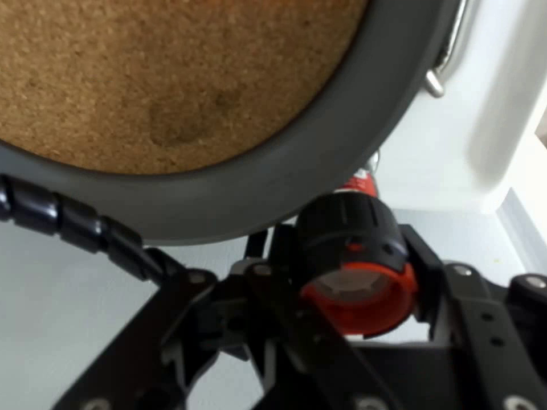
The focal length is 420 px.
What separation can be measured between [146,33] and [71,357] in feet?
0.635

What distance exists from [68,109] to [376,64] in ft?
0.390

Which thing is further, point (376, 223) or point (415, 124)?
point (415, 124)

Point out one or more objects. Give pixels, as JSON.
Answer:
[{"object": "glass jar", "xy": [347, 228]}]

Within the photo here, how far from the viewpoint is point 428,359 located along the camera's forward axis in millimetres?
92

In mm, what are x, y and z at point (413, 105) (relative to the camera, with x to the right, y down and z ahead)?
(72, -52, 217)

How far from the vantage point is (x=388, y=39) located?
0.134m

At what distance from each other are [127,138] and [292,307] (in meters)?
0.114

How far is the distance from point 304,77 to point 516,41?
0.114 meters

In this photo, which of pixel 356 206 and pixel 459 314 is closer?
pixel 459 314

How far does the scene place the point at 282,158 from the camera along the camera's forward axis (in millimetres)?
174

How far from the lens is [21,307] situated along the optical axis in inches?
10.16

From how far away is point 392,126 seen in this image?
14.2 centimetres

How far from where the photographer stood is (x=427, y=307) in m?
0.139

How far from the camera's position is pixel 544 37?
0.636 ft

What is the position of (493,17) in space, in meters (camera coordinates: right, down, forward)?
(0.099, -0.085, 0.191)

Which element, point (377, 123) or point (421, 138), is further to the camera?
point (421, 138)

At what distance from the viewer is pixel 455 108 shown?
21.8 centimetres
